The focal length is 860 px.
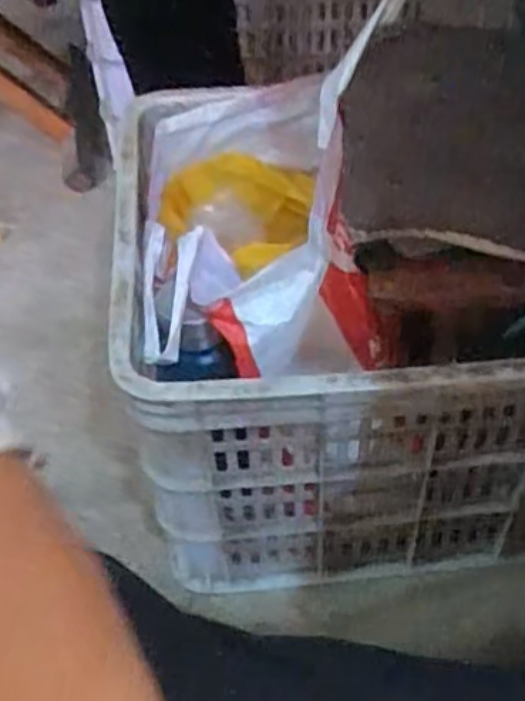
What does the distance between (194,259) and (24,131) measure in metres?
0.644

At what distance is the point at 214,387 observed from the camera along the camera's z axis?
0.565m

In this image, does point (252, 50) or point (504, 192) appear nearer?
point (504, 192)

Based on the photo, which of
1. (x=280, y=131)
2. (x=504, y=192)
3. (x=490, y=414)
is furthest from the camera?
(x=280, y=131)

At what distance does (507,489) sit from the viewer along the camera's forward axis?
69.9 centimetres

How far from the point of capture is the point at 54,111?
123.9cm

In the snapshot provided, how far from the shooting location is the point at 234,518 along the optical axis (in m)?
0.691

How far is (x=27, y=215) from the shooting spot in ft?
3.871

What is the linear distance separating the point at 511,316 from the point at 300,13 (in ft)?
2.133

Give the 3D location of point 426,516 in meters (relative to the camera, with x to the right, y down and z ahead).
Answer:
(0.141, 0.143, 0.721)

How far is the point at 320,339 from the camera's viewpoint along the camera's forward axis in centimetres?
69.2

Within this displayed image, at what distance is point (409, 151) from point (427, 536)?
35.8 cm

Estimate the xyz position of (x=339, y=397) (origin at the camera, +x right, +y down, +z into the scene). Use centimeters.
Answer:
(5.1, 3.2, 56.7)

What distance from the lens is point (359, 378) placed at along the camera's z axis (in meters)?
0.562

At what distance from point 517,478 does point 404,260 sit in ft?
0.723

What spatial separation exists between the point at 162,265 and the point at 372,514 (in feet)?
0.864

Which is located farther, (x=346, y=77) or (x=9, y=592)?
(x=346, y=77)

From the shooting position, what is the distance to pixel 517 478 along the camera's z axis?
0.688 meters

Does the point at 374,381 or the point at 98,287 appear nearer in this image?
the point at 374,381

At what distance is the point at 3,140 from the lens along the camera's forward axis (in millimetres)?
1246

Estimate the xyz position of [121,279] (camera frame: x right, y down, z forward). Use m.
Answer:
(-0.099, -0.049, 0.635)

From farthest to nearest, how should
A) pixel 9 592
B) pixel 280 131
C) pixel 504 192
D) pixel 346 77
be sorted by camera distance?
pixel 280 131 > pixel 346 77 > pixel 504 192 > pixel 9 592

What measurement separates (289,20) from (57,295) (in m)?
0.460
